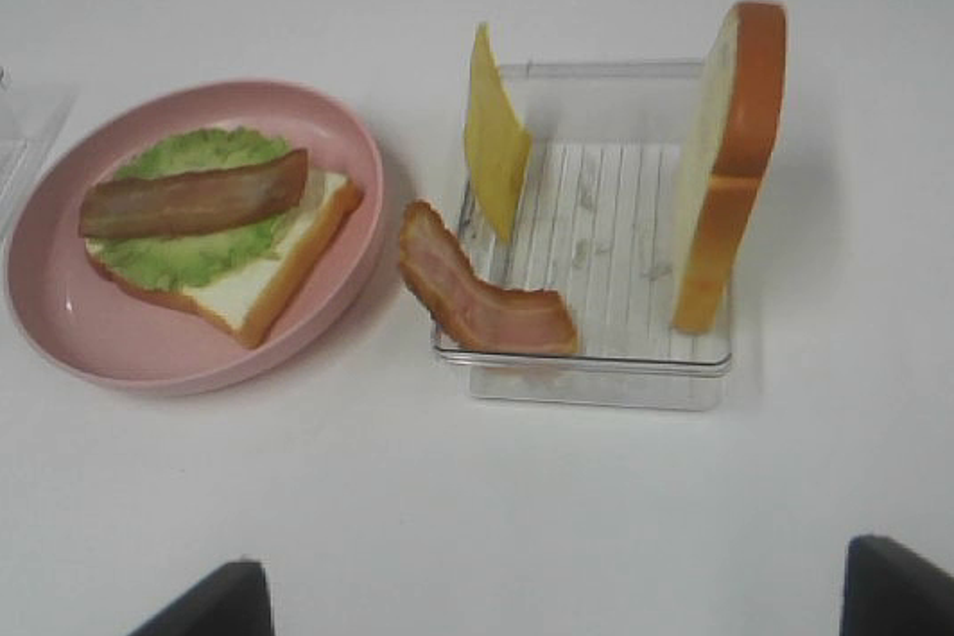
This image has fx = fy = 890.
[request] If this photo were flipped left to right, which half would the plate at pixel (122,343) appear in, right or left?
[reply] Right
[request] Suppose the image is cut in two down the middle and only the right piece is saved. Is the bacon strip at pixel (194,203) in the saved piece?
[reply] No
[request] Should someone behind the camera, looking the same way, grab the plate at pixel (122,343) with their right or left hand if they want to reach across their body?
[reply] Right
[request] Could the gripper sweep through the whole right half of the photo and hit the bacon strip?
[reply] No
